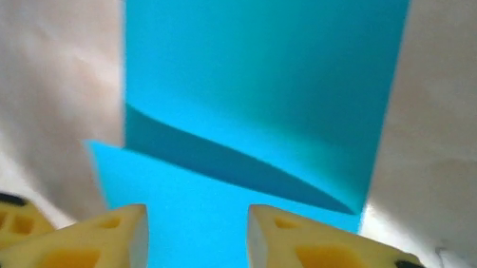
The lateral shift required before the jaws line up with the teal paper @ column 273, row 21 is 2.1 centimeters to the right.
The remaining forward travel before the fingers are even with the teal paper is 3.5 centimeters.
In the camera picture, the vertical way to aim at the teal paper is up.
